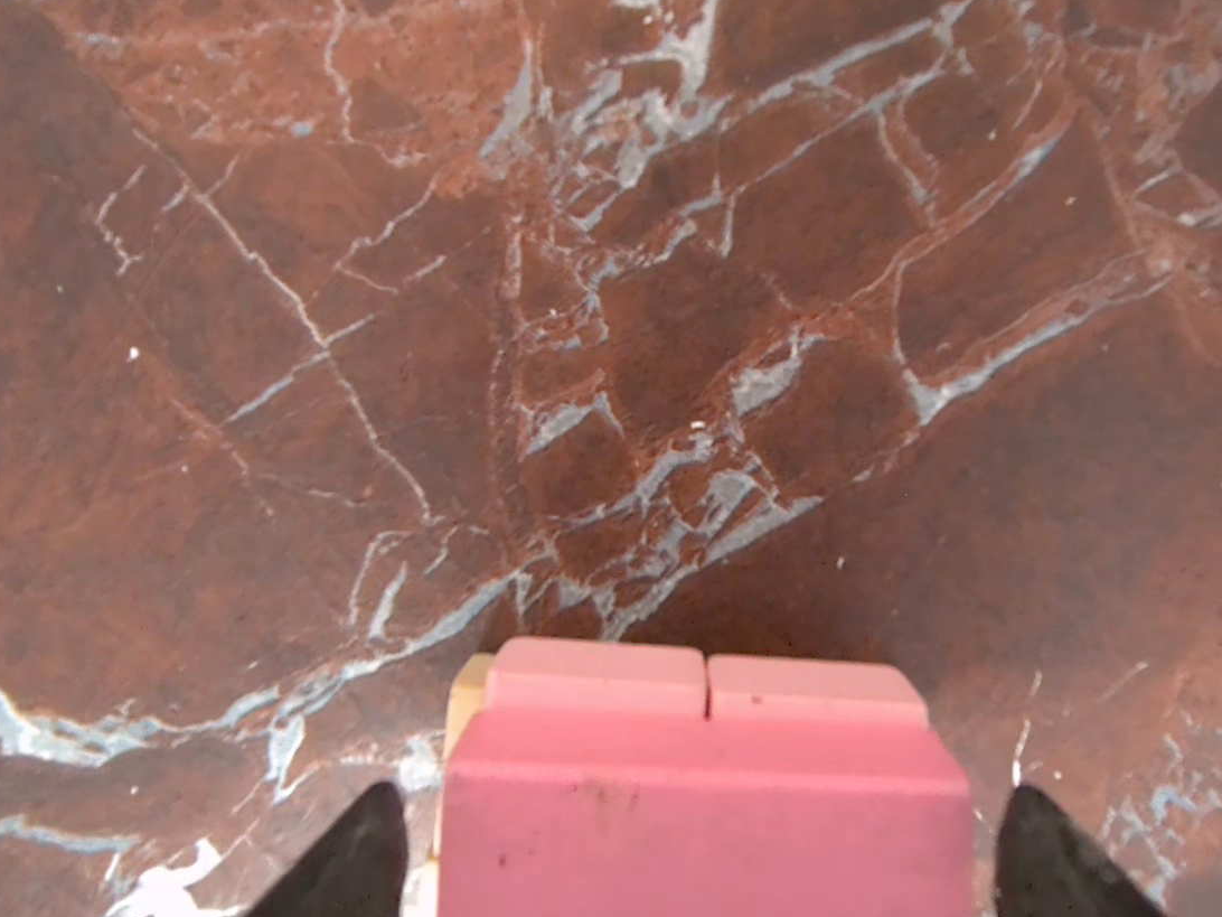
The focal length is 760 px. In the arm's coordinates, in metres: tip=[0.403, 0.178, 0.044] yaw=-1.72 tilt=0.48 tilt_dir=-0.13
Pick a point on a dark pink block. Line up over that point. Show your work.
Dark pink block: pixel (705, 872)
Spot straight below the gripper: (685, 820)
Error right in the picture ≈ 0.002 m
Error up in the picture ≈ 0.000 m
Picture right, in the arm's axes = (cos(yaw), sin(yaw)) = (cos(-1.72), sin(-1.72)) = (-0.149, -0.989)
Picture up, in the arm's axes = (-sin(yaw), cos(yaw)) = (0.989, -0.149)
Move = error right × picture right + error up × picture up = 0.002 × (-0.149, -0.989) + 0.000 × (0.989, -0.149) = (0.000, -0.002) m
Goal = tip + move = (0.403, 0.178) + (0.000, -0.002) = (0.403, 0.176) m
Distance to move = √(0.000² + (-0.002)²) = 0.002 m
Lined up to begin with (within 0.02 m)? 0.002 < 0.02, so yes
